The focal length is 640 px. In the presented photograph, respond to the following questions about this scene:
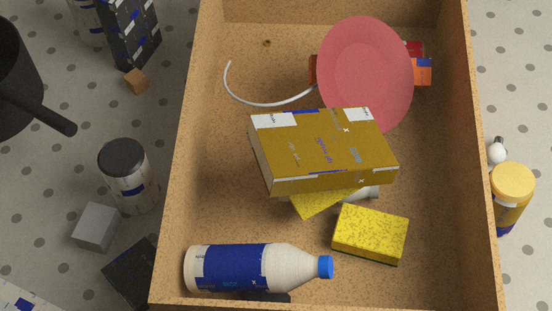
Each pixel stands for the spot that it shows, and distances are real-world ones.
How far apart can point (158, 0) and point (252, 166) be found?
41.9 centimetres

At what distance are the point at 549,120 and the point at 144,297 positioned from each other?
2.279 feet

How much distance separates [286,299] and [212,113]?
1.167 ft

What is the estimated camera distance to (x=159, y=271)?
2.455 feet

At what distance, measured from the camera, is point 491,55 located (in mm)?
1127

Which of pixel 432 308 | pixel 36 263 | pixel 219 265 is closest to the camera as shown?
pixel 219 265

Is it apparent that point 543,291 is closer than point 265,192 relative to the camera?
Yes

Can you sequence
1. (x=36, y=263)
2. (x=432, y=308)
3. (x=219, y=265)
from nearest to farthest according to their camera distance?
(x=219, y=265), (x=432, y=308), (x=36, y=263)

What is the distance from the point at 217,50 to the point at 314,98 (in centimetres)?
18.9

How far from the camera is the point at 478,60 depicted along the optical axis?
3.682ft

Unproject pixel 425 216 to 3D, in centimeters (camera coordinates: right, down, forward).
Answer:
(22.3, 9.1, 96.1)

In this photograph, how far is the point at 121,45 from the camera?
1061 millimetres

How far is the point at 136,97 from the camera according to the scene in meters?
1.100

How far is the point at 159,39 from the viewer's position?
3.788ft

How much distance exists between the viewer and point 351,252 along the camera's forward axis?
36.28 inches

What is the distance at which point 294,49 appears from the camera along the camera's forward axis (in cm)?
114.4

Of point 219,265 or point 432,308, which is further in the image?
point 432,308

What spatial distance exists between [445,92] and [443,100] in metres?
0.021

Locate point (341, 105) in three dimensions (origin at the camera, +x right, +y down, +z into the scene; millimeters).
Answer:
(95, -73, 934)

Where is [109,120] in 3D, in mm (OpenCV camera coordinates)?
(-278, -58, 1076)

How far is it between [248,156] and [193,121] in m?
0.143

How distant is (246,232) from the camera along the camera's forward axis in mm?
956

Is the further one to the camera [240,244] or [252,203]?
[252,203]
